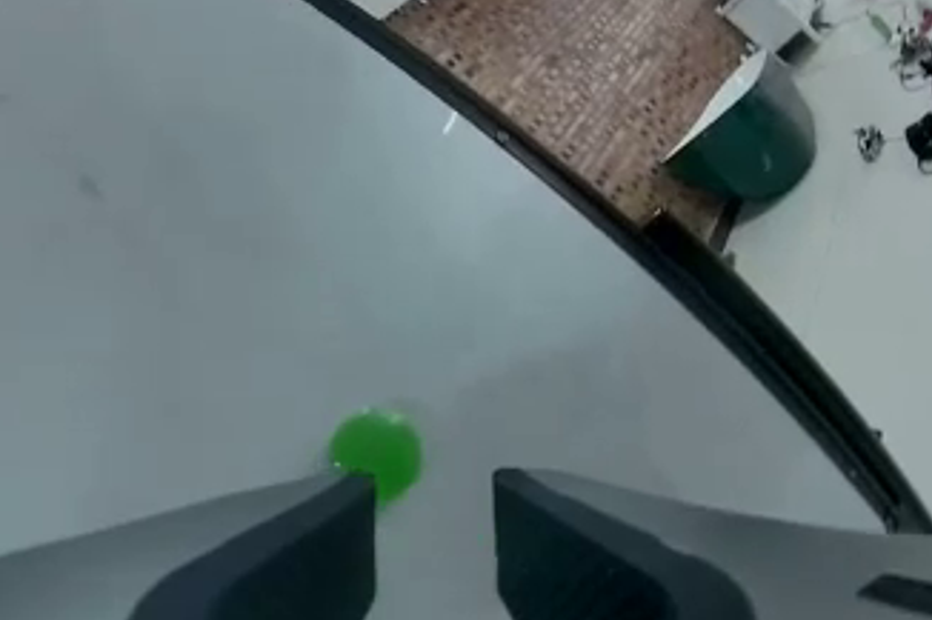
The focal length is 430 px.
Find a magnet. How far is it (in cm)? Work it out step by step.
Position in the image: (373, 452)
Opposite edges: (345, 421), (414, 481)
Span in the image = √((414 - 345)² + (481 - 421)²) = 91 px
Actual span ≈ 3.6 cm
Depth = focal length · actual span / span in the image = 430 · 3.6 / 91 = 17.0 cm
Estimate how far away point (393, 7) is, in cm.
254.4
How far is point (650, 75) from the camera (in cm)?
265.3
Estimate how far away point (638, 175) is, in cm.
244.2
